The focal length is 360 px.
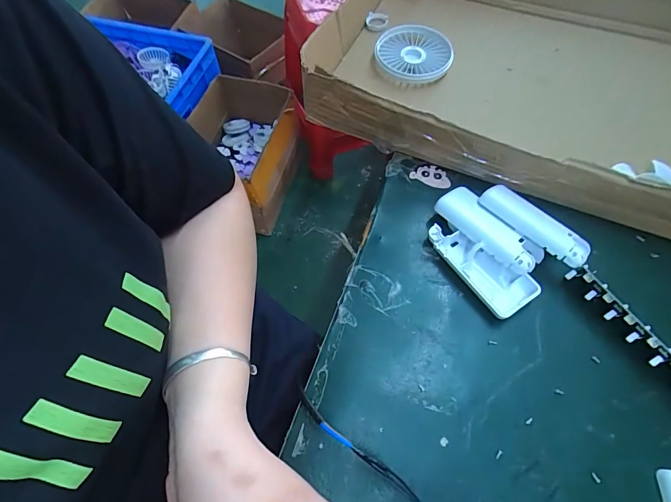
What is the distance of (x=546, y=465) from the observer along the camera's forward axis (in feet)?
0.81

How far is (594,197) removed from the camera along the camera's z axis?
0.31m

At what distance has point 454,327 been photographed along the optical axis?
0.959ft

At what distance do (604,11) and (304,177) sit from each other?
2.919 feet

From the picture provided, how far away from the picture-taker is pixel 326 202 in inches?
48.19

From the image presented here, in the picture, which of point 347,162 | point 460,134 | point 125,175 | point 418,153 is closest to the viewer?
point 125,175

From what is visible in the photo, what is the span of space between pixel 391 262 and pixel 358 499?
7.01 inches

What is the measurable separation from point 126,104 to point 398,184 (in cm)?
23.8

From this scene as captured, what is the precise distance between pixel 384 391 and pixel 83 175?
237 mm

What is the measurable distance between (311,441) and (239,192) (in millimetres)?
222

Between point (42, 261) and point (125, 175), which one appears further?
point (125, 175)

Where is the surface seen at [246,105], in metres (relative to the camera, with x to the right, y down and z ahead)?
(-0.280, -0.457, 1.138)

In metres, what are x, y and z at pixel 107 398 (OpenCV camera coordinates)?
(-0.122, 0.079, 0.193)

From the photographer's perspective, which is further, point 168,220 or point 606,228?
point 606,228

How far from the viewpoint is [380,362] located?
284mm

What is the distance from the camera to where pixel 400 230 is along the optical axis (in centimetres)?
33.2

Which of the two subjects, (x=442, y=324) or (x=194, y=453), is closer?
(x=194, y=453)

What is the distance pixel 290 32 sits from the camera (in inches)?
39.08

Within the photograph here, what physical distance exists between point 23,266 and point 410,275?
25.4 centimetres

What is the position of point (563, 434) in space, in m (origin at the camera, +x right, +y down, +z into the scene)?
(0.161, 0.129, 0.255)

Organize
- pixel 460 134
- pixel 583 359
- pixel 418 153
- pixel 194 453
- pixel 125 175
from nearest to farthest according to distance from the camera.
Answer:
pixel 194 453, pixel 125 175, pixel 583 359, pixel 460 134, pixel 418 153

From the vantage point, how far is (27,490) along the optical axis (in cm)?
17.5

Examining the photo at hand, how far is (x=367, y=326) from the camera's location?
0.30 meters
